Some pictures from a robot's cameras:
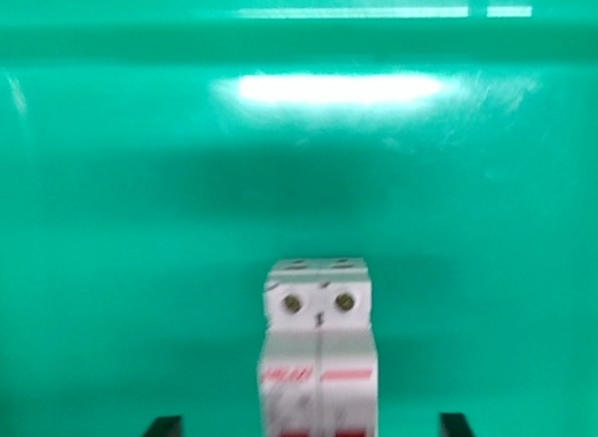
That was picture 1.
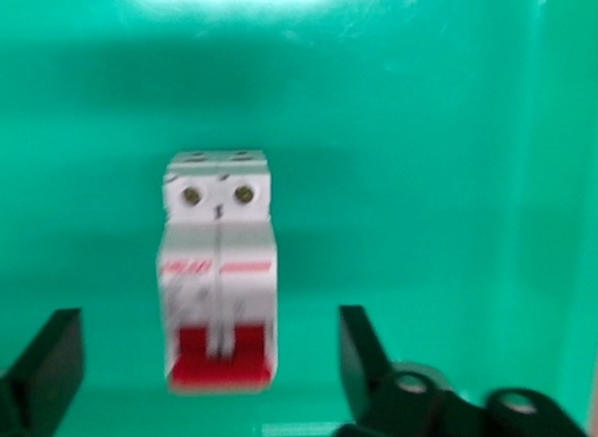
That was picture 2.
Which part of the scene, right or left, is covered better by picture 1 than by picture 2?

Left

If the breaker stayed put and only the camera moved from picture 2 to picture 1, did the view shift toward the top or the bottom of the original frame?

The top

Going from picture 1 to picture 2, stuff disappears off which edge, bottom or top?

Top

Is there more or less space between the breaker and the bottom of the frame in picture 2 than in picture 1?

More

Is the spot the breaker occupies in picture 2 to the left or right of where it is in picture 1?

Left

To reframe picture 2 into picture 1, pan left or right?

Left

